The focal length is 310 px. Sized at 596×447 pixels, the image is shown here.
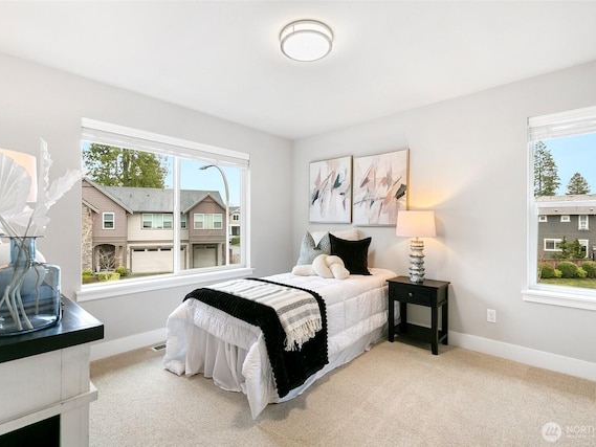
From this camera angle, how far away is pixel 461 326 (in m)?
2.99

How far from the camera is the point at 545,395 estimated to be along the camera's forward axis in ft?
6.96

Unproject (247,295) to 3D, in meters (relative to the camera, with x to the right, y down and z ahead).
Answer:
(-0.37, 0.54, 2.30)

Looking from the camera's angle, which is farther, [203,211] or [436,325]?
[203,211]

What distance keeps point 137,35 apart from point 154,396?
8.10 feet

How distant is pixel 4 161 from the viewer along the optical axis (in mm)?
753

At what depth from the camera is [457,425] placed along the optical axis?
5.96ft

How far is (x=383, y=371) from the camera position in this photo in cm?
249

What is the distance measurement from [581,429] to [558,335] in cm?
90

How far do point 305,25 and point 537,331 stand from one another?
9.91 ft

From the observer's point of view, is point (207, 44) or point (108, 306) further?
point (108, 306)

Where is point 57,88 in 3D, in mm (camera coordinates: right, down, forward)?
(-1980, -1112, 2544)

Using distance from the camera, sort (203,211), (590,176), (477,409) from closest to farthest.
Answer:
1. (477,409)
2. (590,176)
3. (203,211)

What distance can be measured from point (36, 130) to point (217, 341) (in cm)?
220

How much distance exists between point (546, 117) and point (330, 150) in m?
2.28

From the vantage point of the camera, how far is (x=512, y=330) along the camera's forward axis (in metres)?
2.70

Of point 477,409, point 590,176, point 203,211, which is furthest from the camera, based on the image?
point 203,211

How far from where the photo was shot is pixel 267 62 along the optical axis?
2373 millimetres

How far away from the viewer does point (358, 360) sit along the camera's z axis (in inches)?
106

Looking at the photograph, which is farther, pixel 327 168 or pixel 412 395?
pixel 327 168

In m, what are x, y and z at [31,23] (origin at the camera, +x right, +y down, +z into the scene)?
(-1.70, -1.28, 1.98)

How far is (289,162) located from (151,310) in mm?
2655

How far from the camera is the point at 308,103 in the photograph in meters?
3.16
